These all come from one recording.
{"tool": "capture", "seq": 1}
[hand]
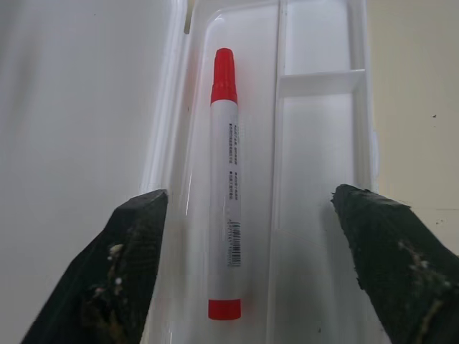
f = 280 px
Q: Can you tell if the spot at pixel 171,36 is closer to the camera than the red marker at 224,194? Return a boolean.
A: False
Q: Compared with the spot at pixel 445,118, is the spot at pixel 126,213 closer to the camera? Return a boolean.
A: True
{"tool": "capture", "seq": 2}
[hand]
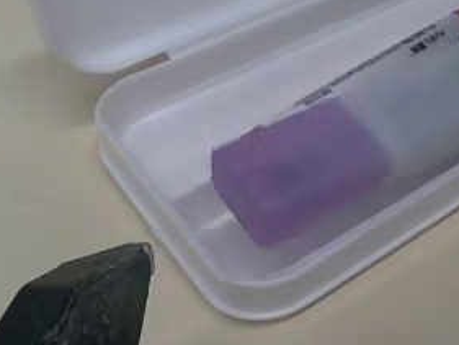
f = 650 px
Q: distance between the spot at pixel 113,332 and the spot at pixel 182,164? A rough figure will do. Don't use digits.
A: Eleven centimetres.
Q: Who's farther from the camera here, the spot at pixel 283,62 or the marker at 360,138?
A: The spot at pixel 283,62.
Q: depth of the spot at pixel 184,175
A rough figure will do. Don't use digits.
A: Nineteen centimetres.
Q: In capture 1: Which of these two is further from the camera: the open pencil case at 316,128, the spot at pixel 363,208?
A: The open pencil case at 316,128.
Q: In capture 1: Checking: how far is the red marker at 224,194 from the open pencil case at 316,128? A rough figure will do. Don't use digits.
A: Six centimetres.
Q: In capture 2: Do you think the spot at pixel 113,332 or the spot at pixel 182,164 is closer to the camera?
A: The spot at pixel 113,332.
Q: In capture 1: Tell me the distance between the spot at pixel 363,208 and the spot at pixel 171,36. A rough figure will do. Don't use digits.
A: Sixteen centimetres.
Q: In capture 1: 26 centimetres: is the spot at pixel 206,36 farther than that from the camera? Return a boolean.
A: False
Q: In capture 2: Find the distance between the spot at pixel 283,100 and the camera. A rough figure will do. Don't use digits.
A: Twenty-one centimetres.
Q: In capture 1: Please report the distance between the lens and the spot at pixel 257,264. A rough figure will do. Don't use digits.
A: Thirteen centimetres.
